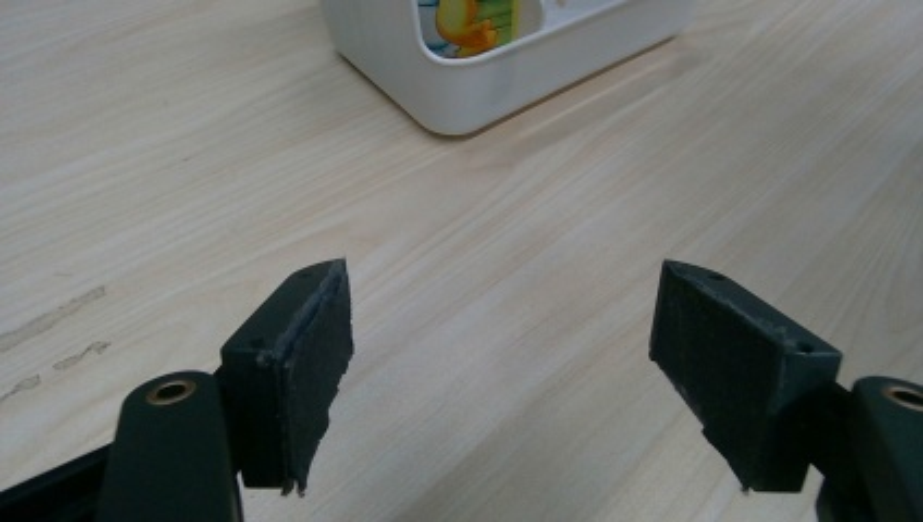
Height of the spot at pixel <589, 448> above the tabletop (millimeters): 0
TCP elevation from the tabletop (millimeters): 73
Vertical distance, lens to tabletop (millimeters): 169
